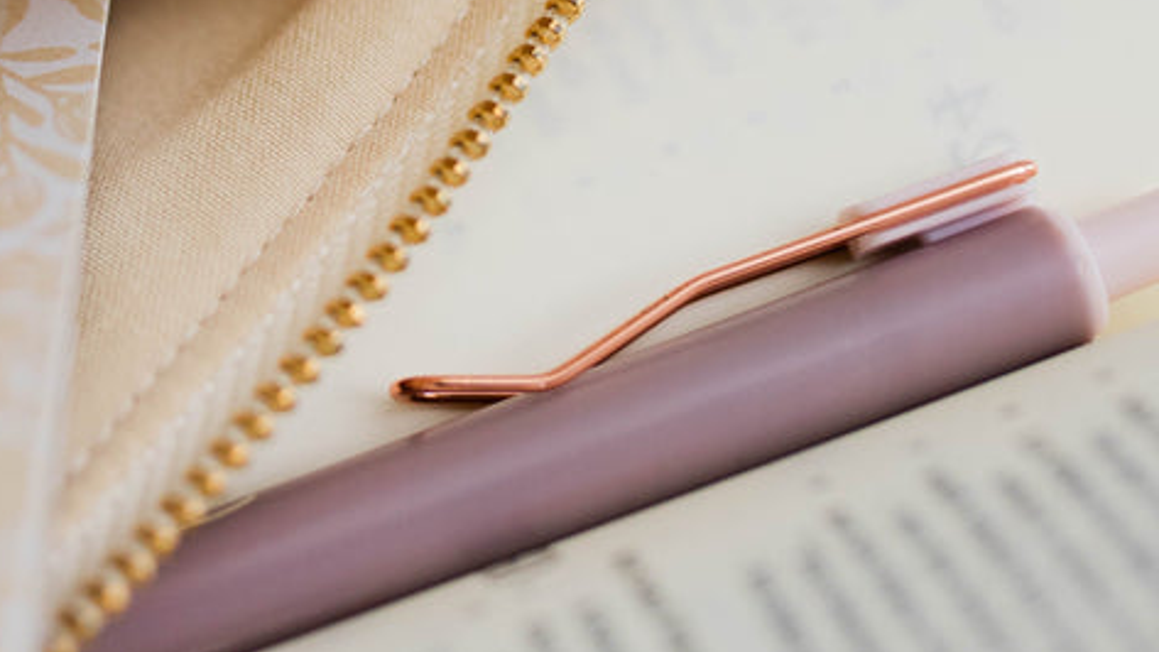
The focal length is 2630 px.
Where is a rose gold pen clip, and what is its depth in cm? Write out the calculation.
Location: (751, 268)
Edge pixels: (398, 395), (1035, 170)
Apparent size = √((1035 - 398)² + (395 - 170)²) = 676 px
Real size ≈ 4.1 cm
Distance from the camera = focal length × real size / apparent size = 2630 × 4.1 / 676 = 16.0 cm
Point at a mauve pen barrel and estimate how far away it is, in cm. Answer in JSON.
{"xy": [601, 444], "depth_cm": 15.4}
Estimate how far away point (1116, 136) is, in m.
0.17
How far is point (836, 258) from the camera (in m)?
0.16
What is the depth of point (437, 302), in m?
0.16
